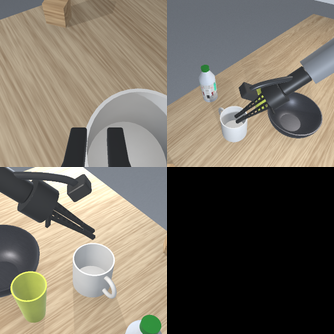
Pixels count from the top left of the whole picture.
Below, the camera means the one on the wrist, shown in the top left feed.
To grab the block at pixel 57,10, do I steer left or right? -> left
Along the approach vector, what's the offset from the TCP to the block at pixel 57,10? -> 20 centimeters
